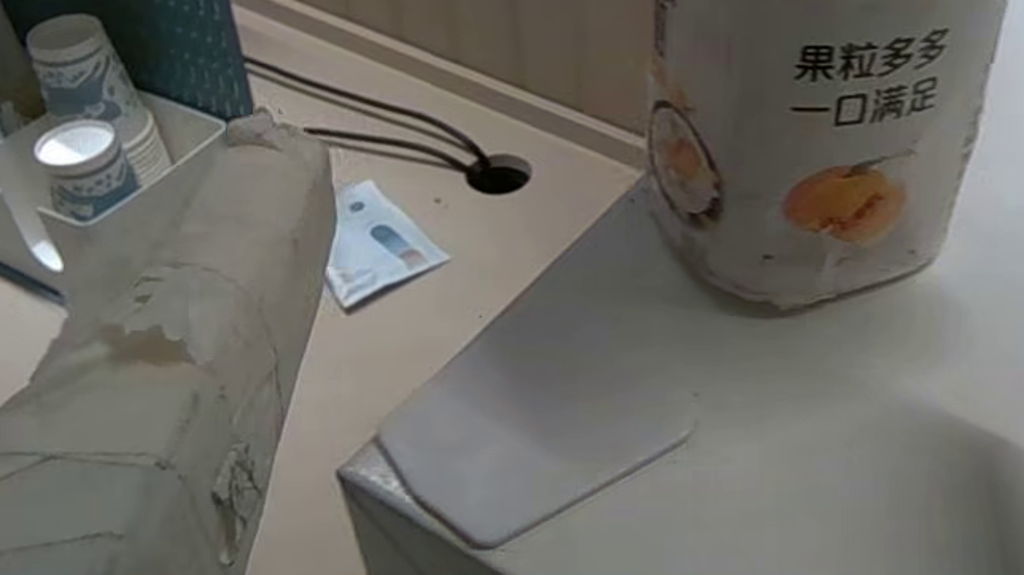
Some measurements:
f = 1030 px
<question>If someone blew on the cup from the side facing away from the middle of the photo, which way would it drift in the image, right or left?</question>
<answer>right</answer>
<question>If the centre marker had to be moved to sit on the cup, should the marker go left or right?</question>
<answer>left</answer>
